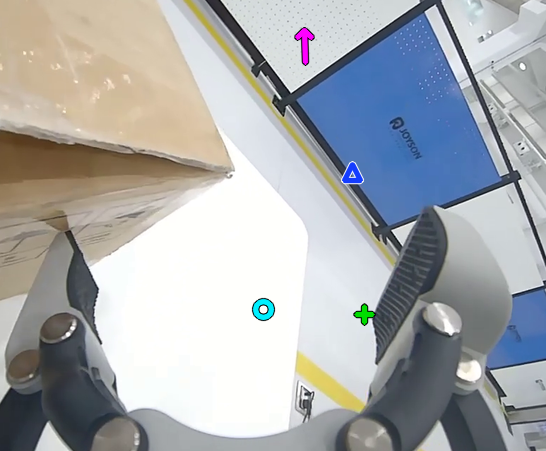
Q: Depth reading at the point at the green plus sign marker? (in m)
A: 2.25 m.
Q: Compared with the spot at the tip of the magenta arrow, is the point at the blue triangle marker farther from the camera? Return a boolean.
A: True
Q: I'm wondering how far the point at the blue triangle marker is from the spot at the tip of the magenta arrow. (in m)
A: 1.24 m.
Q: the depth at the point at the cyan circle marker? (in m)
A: 0.41 m.
